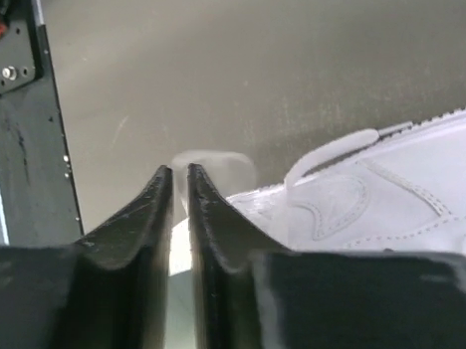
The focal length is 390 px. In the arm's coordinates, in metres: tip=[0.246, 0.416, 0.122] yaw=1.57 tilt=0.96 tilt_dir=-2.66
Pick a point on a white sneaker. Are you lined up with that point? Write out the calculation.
White sneaker: pixel (425, 186)
Where the gripper would land, going straight down: (278, 146)
Error right in the image ~ 0.080 m
Error up in the image ~ -0.003 m
Image right, in the arm's axes = (cos(yaw), sin(yaw)) = (cos(1.57), sin(1.57)) = (0.001, 1.000)
Image up, in the arm's axes = (-sin(yaw), cos(yaw)) = (-1.000, 0.001)
Move = error right * image right + error up * image up = 0.080 * (0.001, 1.000) + (-0.003) * (-1.000, 0.001) = (0.003, 0.080) m
Target = tip + move = (0.246, 0.416) + (0.003, 0.080) = (0.249, 0.496) m
Distance to move = sqrt(0.003**2 + 0.080**2) = 0.080 m
Lined up (within 0.02 m)? 0.080 >= 0.02, so no
